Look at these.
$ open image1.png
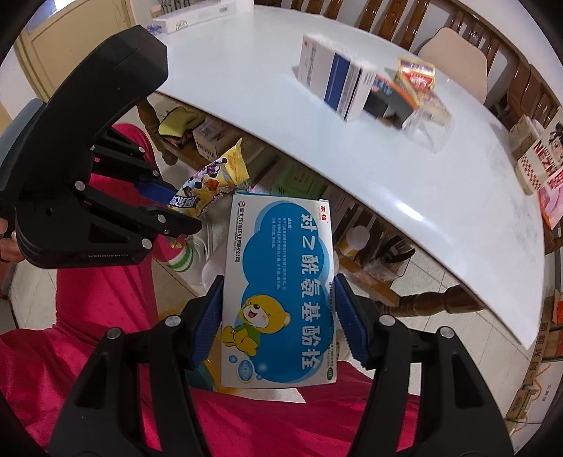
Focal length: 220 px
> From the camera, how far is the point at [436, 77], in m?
0.270
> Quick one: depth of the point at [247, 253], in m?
0.109
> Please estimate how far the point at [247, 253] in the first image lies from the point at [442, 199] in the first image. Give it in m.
0.175
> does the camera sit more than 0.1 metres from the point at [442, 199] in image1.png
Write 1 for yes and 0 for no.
1
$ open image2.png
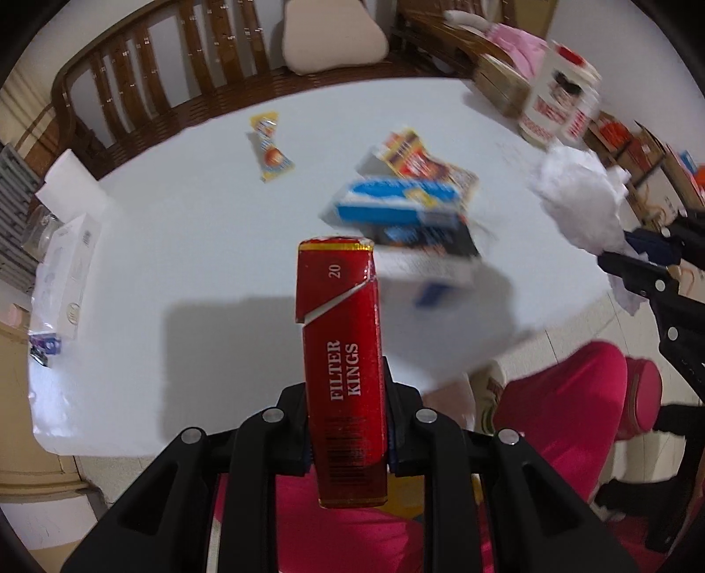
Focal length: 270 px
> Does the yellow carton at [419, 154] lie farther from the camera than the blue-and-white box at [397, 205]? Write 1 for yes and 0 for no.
1
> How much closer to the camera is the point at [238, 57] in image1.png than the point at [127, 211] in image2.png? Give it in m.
0.060
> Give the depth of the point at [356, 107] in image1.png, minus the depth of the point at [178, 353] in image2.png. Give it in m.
-0.056
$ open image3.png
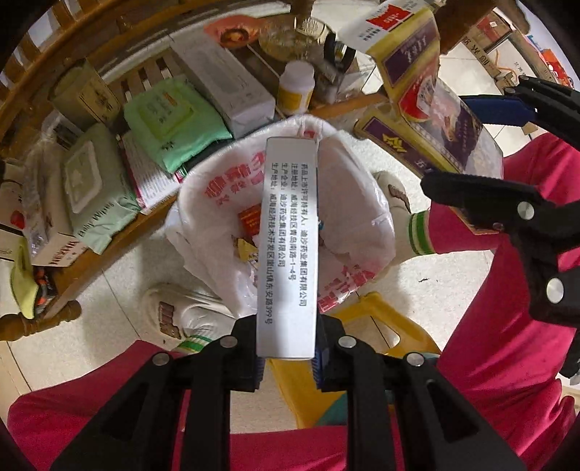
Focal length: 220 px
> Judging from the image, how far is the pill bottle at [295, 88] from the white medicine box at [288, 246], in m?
0.266
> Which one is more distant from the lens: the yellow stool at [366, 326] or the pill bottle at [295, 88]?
yellow stool
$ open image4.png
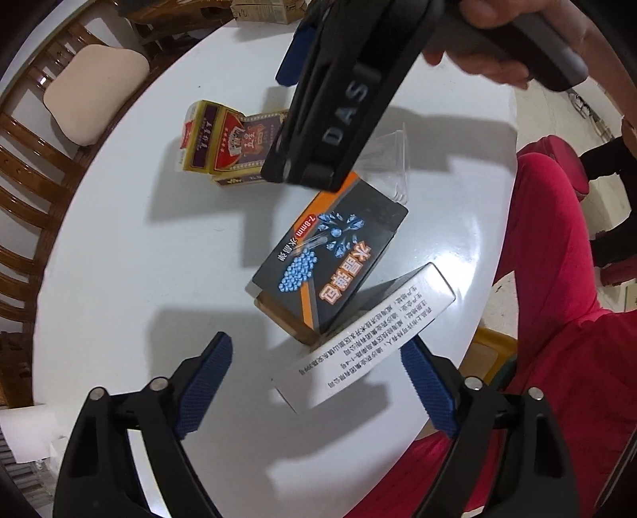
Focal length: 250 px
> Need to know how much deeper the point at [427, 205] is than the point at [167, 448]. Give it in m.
0.119
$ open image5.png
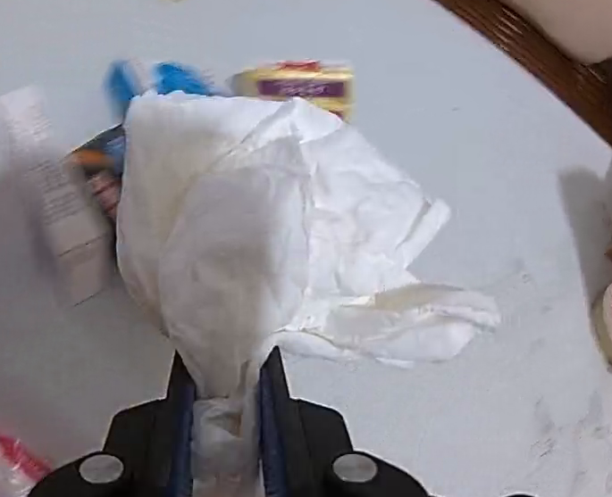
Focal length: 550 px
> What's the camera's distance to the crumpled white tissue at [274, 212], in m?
0.113
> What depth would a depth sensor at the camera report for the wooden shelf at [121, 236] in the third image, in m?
0.260
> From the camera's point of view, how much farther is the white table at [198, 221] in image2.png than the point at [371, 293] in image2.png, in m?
0.191
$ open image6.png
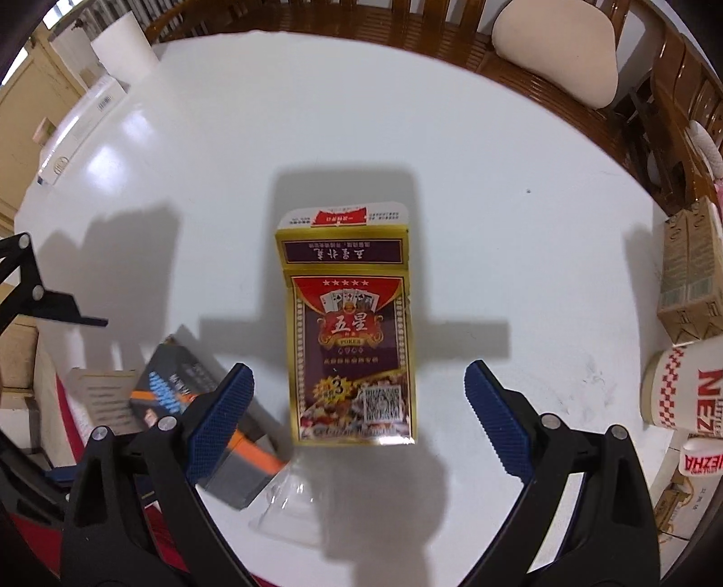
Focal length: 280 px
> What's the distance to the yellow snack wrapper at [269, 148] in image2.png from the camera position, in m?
0.271
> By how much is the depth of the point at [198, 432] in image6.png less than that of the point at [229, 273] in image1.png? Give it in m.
0.040
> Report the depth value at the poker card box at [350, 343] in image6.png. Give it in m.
0.124
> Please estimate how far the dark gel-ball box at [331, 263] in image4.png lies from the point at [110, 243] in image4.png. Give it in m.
0.220
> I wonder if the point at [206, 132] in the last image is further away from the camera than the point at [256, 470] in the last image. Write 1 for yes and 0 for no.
1
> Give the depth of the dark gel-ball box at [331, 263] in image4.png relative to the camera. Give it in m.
0.132
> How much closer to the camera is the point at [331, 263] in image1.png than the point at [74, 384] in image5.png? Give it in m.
0.101
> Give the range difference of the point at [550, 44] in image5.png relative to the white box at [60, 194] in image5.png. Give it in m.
0.875
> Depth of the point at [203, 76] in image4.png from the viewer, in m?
0.209
